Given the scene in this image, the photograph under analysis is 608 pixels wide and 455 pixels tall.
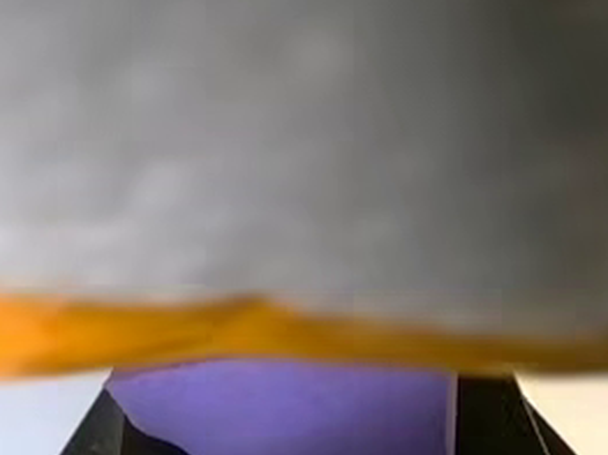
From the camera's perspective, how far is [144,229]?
0.231 ft

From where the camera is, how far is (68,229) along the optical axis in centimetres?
7.1

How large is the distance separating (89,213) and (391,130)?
0.079 ft

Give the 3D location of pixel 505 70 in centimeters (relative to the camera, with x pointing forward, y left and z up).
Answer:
(6.4, -1.4, 1.1)

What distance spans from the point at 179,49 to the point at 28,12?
11mm

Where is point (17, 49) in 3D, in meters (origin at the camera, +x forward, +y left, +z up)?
(0.063, 0.020, 0.013)

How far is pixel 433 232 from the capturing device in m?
0.07

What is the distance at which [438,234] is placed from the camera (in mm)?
70

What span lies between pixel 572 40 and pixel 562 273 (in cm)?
1.9

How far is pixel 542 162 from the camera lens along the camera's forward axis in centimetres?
6.9

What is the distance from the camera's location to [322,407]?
2.76 inches

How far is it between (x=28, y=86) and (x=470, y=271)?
3.6 cm

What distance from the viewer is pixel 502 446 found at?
0.07 meters

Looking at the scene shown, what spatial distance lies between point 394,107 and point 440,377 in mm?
22

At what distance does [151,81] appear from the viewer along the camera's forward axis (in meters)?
0.06

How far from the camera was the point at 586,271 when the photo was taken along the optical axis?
7.4cm

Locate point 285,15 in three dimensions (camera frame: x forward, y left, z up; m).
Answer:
(0.062, 0.001, 0.014)
